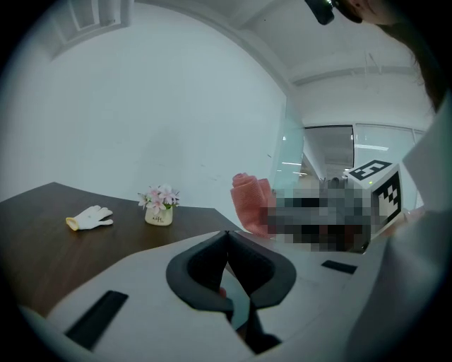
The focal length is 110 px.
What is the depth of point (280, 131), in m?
1.415
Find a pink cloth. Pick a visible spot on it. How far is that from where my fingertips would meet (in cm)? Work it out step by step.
Where the fingertips would meet: pixel (236, 229), depth ~ 11.0 cm
Pink cloth: pixel (251, 194), depth ~ 14.3 cm
Ahead = object depth - fingertip depth = 14.3 - 11.0 = 3.3 cm
Right of the fingertips ~ 2.3 cm
Down from the fingertips ~ -3.4 cm
Straight-line distance = sqrt(ahead**2 + right**2 + down**2) = sqrt(3.3**2 + 2.3**2 + (-3.4)**2) = 5.3 cm
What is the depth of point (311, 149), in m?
2.433
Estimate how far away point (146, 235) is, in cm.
32.3
